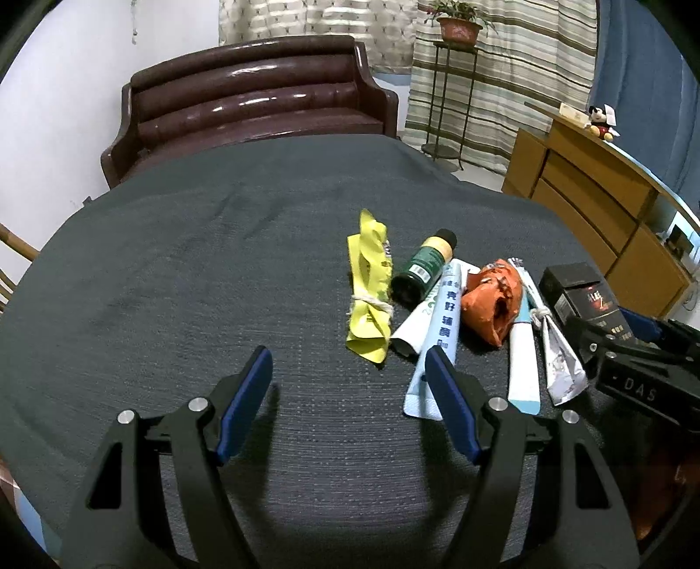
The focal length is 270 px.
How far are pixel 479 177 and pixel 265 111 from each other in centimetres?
155.1

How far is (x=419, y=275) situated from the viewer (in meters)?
0.156

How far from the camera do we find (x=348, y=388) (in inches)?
5.11

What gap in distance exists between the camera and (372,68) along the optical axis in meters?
1.624

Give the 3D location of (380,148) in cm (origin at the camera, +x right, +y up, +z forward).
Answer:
(5.0, 22.2, 40.8)

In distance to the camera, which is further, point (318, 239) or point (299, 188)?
point (299, 188)

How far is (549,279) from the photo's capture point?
163 mm

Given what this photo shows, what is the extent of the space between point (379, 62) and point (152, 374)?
2.309m

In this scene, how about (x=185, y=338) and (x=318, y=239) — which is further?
(x=318, y=239)

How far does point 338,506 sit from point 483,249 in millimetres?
209

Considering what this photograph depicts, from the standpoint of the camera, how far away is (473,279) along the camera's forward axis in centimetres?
14.6

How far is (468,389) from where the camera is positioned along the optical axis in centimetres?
8.1

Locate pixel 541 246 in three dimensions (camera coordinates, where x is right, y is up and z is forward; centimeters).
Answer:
(18.7, 3.5, 21.4)

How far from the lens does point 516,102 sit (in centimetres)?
128.1

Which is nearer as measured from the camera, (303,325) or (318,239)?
(303,325)

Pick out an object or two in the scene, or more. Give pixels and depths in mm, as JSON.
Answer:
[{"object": "small green bottle", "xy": [422, 269], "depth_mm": 159}, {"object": "yellow packet", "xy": [370, 285], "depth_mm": 153}, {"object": "pale blue tube", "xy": [438, 337], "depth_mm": 131}]

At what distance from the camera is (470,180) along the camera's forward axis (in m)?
1.619

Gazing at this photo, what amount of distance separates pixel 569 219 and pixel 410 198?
1.254 metres
